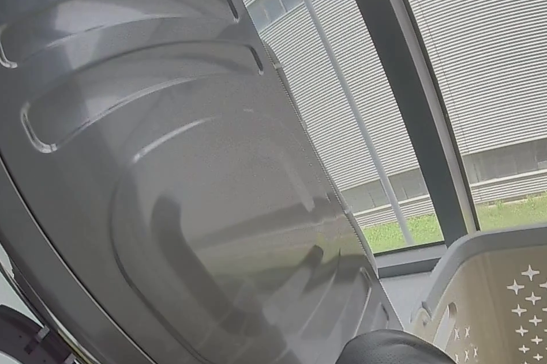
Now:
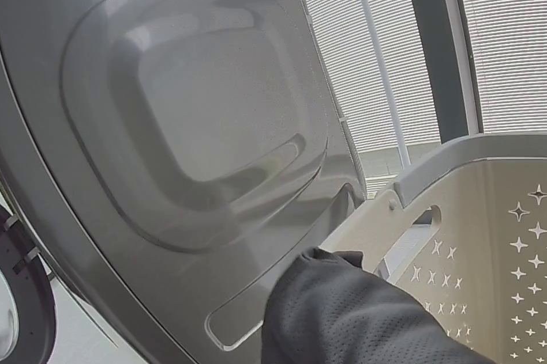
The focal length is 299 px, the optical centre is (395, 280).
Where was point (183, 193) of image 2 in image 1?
[240, 324]
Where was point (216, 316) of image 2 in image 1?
out of view
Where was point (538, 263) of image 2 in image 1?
[537, 321]
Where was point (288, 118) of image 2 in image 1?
[306, 229]
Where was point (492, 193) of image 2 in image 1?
[491, 276]
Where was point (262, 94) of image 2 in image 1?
[282, 216]
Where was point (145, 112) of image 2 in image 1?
[195, 264]
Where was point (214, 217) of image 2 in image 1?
[267, 336]
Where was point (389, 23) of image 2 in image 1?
[365, 97]
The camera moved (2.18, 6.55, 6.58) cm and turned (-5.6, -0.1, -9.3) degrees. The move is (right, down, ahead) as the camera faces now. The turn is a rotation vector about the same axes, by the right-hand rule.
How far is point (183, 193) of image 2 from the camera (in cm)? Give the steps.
Same point in image 1: (240, 324)
Lens distortion: too large to triangulate
Depth: about 21.6 cm
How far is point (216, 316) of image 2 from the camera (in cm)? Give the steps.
Same point in image 1: out of view, so can't triangulate
Depth: about 25.7 cm
